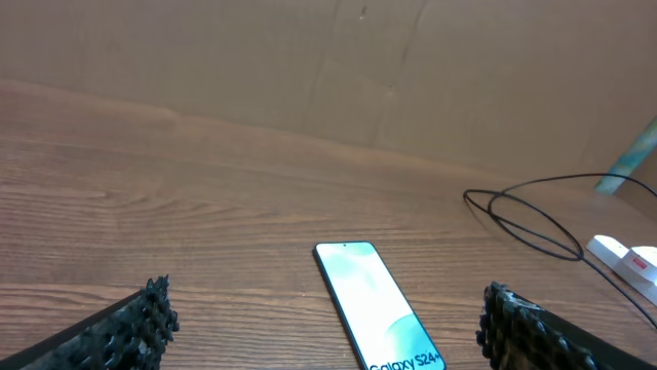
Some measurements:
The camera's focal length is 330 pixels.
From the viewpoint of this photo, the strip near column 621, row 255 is 53.4 centimetres away.
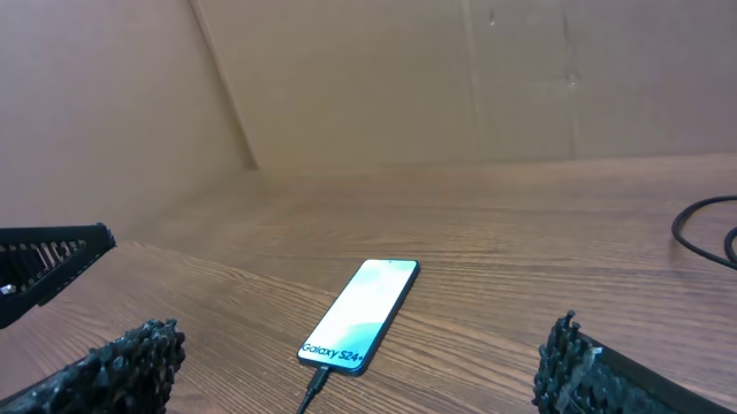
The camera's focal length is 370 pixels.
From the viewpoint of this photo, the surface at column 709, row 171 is 43.4 centimetres away.
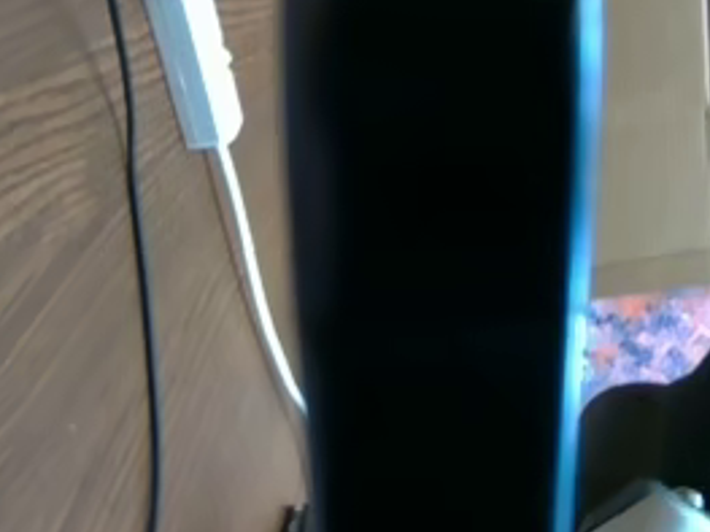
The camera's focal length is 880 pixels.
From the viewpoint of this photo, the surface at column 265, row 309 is 66.4 centimetres away.
